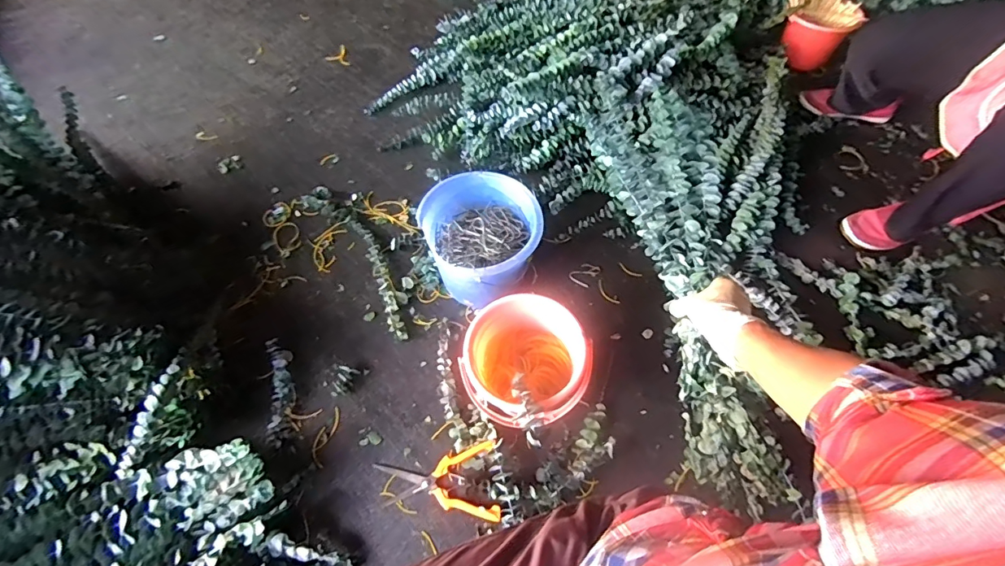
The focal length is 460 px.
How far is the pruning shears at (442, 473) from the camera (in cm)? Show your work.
Edge pixels: (386, 505), (499, 506)
Actual size across the line of sight ≈ 19.5 cm
Apparent size = √((499 - 386)² + (506 - 505)²) = 113 px
Distance from the camera = focal length × actual size / apparent size = 460 × 19.5 / 113 = 79.4 cm
